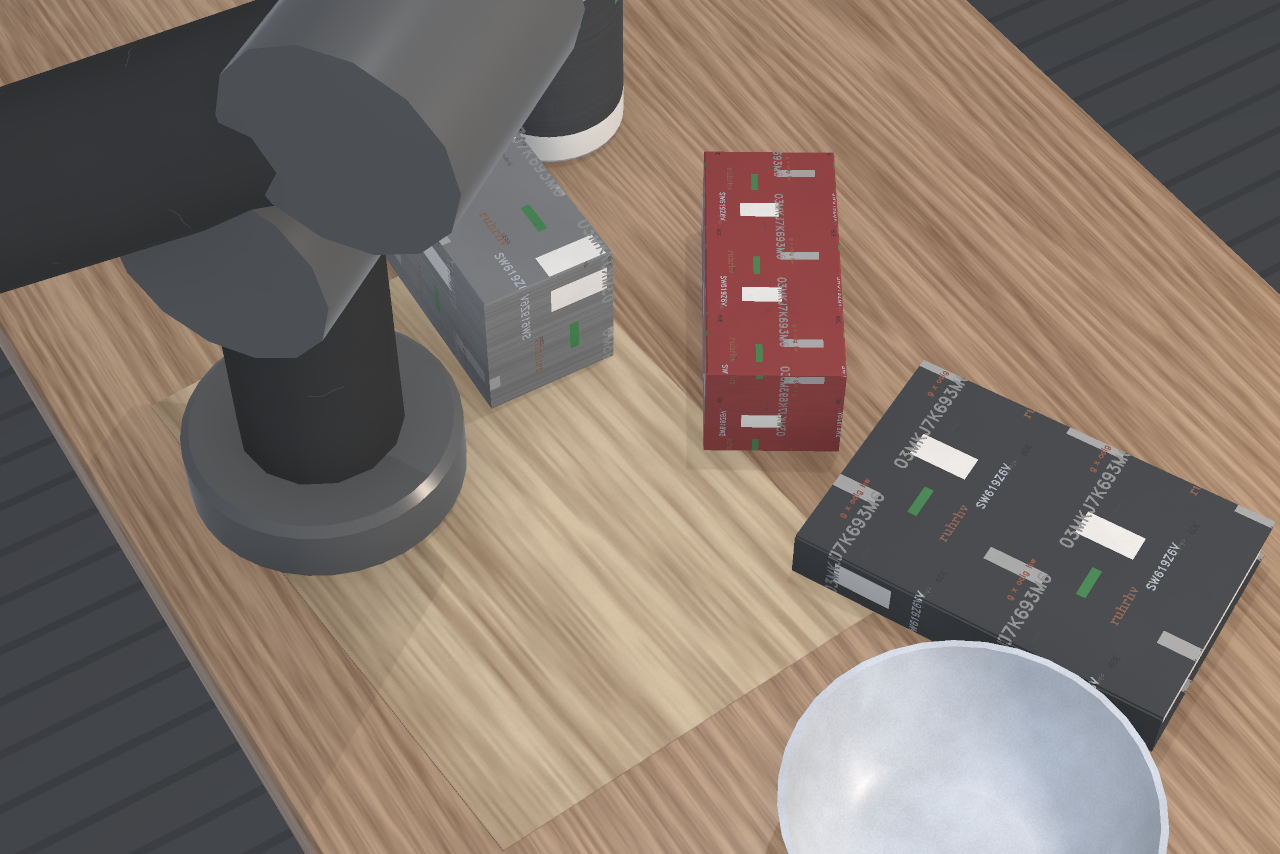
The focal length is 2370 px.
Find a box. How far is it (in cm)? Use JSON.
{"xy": [771, 303], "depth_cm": 106.2}
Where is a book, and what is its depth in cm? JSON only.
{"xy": [1033, 543], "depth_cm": 101.6}
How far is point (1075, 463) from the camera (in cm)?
104.3
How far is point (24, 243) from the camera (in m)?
0.869
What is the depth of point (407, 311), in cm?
113.2
